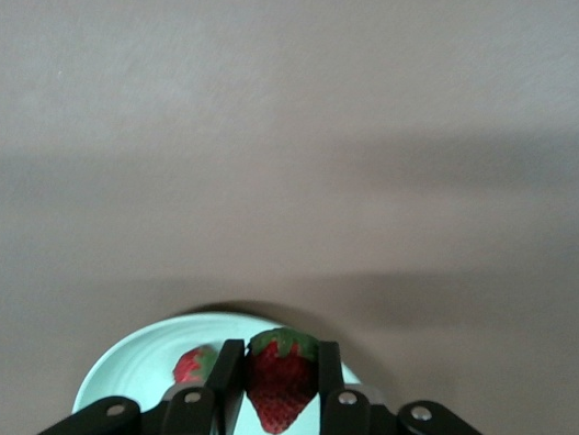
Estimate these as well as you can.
distance from the surface at (332,113) to the surface at (208,389) is roughly 159 mm
Of the surface at (332,113) and the surface at (208,389), the lower depth value goes to the surface at (208,389).
The distance of the surface at (293,114) from the surface at (252,247) is about 81 mm.
